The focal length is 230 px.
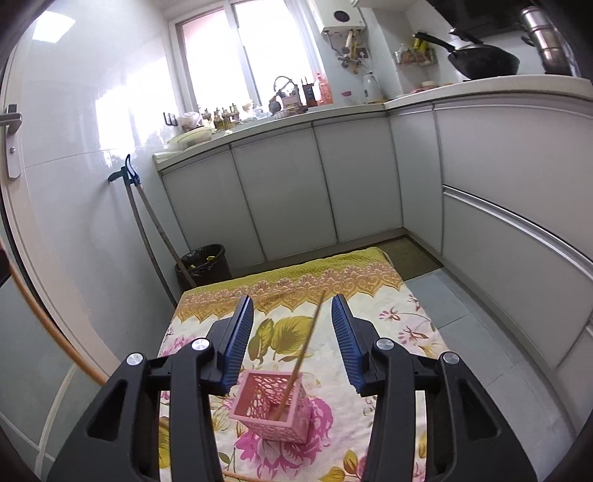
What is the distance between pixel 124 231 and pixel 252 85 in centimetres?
141.9

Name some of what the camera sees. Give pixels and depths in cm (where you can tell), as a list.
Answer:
- pink lattice holder (270, 408): 27.9 cm
- floral cloth (370, 293): 48.2 cm
- chopstick (296, 367)

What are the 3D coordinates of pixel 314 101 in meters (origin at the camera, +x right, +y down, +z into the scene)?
(0.156, -1.003, 1.372)

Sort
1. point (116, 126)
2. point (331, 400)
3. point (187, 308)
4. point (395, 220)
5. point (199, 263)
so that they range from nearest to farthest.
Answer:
point (331, 400) → point (187, 308) → point (116, 126) → point (199, 263) → point (395, 220)

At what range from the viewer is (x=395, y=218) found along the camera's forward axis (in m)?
1.203

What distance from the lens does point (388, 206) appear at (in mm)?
1168

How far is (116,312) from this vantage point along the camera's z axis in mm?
540

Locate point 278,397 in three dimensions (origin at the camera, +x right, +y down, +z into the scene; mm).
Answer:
(-21, 223, 280)

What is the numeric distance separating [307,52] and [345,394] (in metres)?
1.990

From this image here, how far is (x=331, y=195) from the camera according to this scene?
112.2 centimetres

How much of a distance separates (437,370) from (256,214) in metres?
1.115

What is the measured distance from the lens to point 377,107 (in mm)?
926

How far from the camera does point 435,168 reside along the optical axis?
2.451 ft

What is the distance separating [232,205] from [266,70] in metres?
1.185

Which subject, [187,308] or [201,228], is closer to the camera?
[187,308]

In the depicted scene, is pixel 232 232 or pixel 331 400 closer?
pixel 331 400

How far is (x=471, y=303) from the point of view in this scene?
0.674 m

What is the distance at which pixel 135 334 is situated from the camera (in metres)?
0.592
